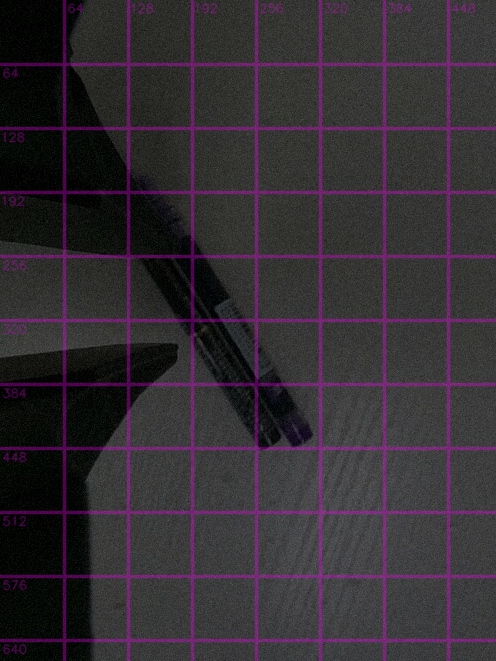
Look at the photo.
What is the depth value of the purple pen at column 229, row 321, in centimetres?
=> 18 centimeters
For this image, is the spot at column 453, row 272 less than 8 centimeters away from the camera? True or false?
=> false
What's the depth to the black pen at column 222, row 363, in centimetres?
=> 18 centimeters
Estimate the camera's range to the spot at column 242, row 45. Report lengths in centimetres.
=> 17 centimeters
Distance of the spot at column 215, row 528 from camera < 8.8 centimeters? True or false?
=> false
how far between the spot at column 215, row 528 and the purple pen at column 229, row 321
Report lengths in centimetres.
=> 8 centimeters
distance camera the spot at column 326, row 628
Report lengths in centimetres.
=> 19 centimeters
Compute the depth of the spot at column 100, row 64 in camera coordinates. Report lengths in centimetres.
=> 18 centimeters
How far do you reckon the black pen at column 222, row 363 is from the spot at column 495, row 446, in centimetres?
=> 10 centimeters
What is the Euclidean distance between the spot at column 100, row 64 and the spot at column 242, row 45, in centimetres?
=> 5 centimeters
